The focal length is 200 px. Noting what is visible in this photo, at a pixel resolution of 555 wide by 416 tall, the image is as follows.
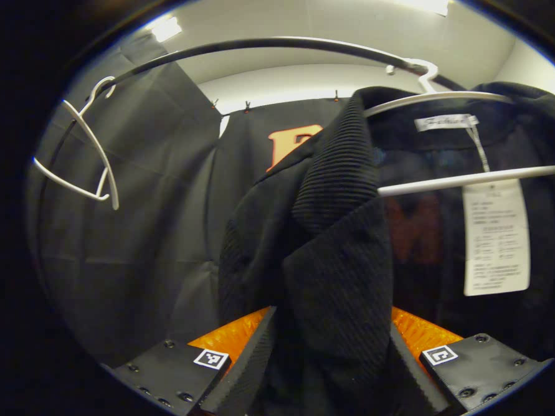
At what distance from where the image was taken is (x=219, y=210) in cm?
99.1

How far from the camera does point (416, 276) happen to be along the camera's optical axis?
11.0cm

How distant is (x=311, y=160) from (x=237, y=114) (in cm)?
128.2

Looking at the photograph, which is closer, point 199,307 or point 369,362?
point 369,362

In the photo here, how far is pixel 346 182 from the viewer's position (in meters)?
0.10

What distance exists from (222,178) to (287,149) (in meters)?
0.38

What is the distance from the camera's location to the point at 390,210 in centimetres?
12.8

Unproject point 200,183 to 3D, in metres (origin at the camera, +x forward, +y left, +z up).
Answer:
(0.983, 0.404, 0.145)

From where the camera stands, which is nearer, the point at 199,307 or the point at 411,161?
the point at 411,161

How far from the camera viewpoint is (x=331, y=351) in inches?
3.19

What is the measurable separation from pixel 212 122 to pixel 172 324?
122.0 centimetres

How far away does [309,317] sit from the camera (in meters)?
0.10

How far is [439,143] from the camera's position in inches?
4.38

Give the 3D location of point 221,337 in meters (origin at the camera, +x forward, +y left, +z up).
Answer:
(0.089, 0.038, -0.081)

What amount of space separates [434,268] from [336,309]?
82 mm

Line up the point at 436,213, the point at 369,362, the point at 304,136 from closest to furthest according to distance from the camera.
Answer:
the point at 369,362 → the point at 436,213 → the point at 304,136

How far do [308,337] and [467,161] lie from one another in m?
0.18

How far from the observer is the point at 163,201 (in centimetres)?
76.8

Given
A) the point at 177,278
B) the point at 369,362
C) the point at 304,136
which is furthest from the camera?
the point at 304,136

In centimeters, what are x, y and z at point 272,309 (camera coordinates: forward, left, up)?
(12.5, 0.7, -8.0)

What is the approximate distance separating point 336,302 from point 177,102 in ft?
3.71

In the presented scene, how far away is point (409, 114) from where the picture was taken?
129 mm

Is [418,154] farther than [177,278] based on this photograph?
No
